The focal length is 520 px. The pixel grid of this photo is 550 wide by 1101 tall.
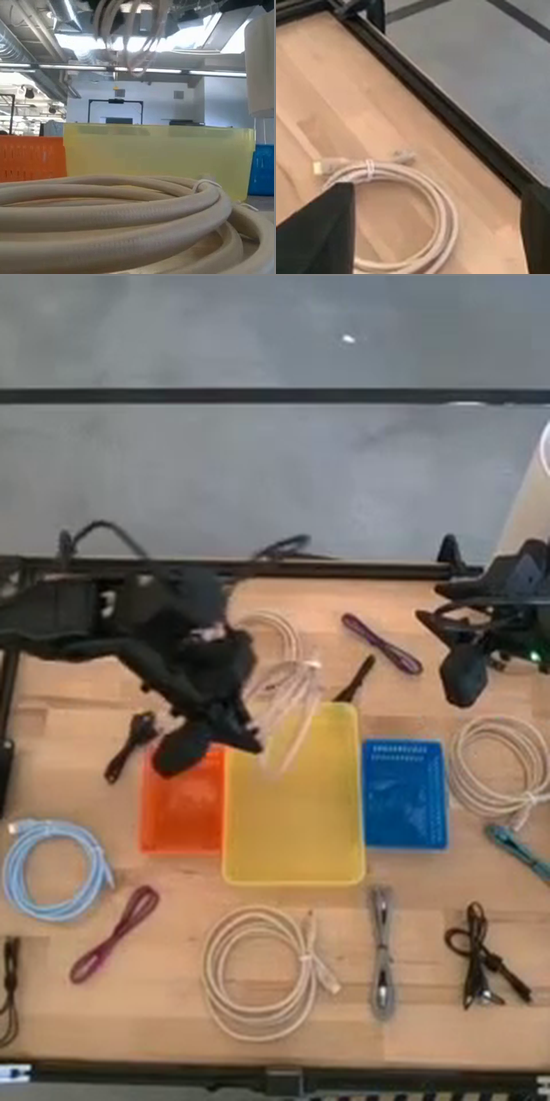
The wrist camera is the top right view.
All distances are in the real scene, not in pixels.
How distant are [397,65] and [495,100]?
1.25m

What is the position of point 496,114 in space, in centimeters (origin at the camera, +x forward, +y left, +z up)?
(183.7, -29.5, 8.0)

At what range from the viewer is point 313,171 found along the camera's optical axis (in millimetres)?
564

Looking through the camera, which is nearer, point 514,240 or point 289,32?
point 514,240

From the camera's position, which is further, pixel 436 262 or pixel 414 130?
pixel 414 130

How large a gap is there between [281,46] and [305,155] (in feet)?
0.68

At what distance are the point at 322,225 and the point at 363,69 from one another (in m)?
0.61

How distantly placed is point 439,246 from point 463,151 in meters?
0.14

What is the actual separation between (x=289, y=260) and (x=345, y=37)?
68.1 centimetres

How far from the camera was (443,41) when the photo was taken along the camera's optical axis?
2124 millimetres

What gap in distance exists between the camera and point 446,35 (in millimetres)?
2152

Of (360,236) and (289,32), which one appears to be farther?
(289,32)

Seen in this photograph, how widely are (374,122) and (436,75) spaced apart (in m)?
1.38

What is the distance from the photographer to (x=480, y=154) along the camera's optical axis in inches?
23.03

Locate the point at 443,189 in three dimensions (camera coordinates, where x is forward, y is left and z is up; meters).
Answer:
(0.554, -0.031, -0.055)

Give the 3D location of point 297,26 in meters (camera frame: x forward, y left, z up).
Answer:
(0.741, 0.170, 0.162)

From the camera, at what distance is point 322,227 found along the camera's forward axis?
0.269 ft

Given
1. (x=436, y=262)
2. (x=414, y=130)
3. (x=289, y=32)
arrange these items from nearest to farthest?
(x=436, y=262)
(x=414, y=130)
(x=289, y=32)

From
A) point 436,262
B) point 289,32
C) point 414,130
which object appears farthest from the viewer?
point 289,32

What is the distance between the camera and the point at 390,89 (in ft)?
2.16

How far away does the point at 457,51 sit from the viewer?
2.09 metres

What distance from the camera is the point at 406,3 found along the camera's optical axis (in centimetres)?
230.5

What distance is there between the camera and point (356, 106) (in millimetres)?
633
